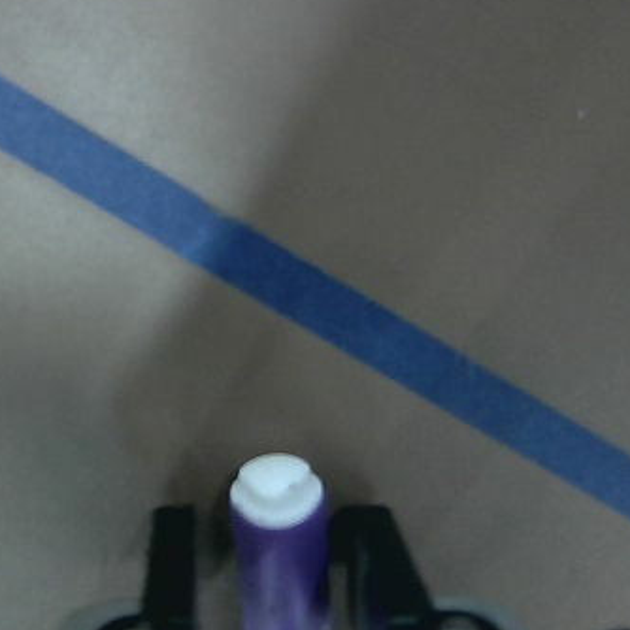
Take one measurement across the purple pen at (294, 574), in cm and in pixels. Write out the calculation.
Actual span ≈ 1.4 cm
Edge pixels: (240, 578), (326, 573)
Span in the image = √((326 − 240)² + (578 − 573)²) = 86 px
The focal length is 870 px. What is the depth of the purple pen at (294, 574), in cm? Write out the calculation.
Distance = focal length × actual span ÷ span in the image = 870 × 1.4 ÷ 86 = 14.2 cm
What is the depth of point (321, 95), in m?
0.132
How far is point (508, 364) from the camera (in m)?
0.145
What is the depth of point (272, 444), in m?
0.150
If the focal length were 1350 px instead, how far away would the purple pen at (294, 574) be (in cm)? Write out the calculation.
Distance = focal length × actual span ÷ span in the image = 1350 × 1.4 ÷ 86 = 22.0 cm
